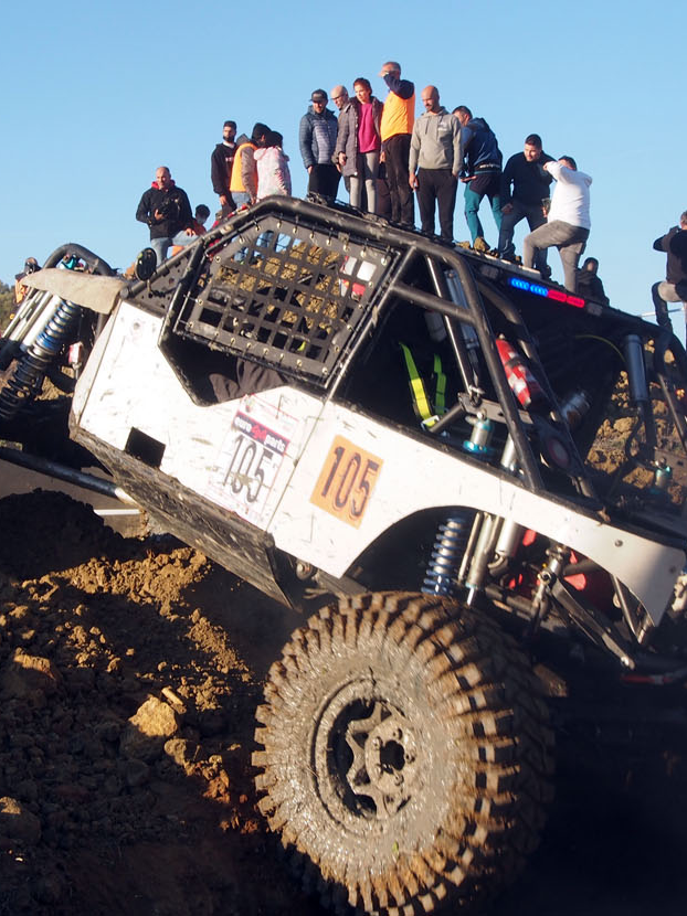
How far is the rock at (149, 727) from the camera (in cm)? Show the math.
Edges: (169, 704), (129, 756)
Physical size ≈ 27.0 cm
Size in pixels = √((169 - 129)² + (756 - 704)²) = 66 px
Focal length ≈ 1320 px
Depth = focal length × physical size / size in pixels = 1320 × 27.0 / 66 = 540.0 cm
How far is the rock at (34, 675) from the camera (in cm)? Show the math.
Edges: (4, 670), (59, 686)
Physical size ≈ 24.0 cm
Size in pixels = √((59 - 4)² + (686 - 670)²) = 57 px
Depth = focal length × physical size / size in pixels = 1320 × 24.0 / 57 = 555.8 cm
